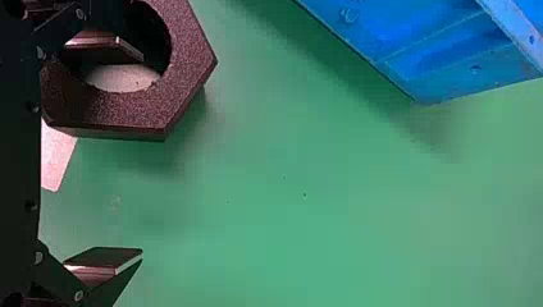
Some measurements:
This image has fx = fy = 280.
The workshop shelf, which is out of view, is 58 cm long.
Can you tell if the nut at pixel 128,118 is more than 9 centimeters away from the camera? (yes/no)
yes
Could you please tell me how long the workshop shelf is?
58 cm
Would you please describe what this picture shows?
A dark hexagonal ring with a round hole sits by a black gripper on a green surface, with part of a blue container at the upper right.
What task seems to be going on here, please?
Picking up a hexagonal object
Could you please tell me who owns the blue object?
Can't tell from the photo
